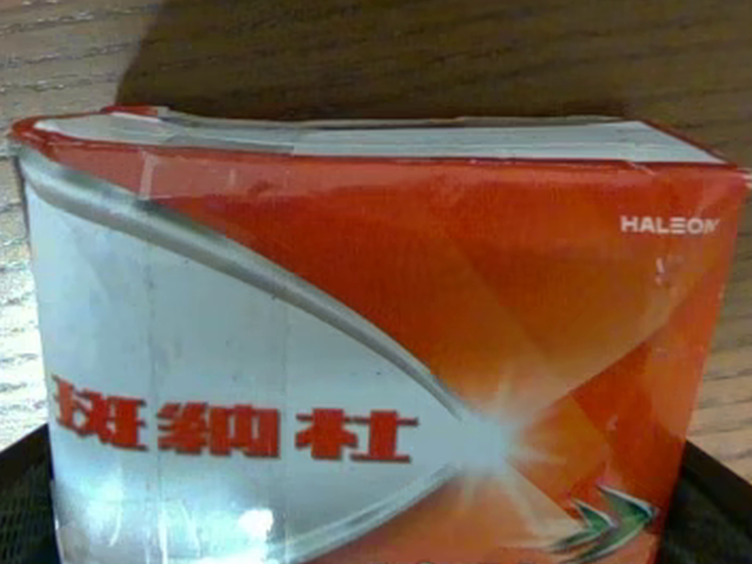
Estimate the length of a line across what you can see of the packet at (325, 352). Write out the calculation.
Real span ≈ 6.5 cm
Opposite edges: (43, 352), (706, 352)
Span in the image = 706 - 43 = 663 px
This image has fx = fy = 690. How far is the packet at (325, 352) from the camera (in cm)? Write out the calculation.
Depth = focal length * real span / span in the image = 690 * 6.5 / 663 = 6.8 cm
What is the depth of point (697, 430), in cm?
10.9
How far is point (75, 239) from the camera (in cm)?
6.3
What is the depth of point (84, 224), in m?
0.063
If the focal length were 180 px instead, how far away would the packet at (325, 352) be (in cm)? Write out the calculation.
Depth = focal length * real span / span in the image = 180 * 6.5 / 663 = 1.8 cm
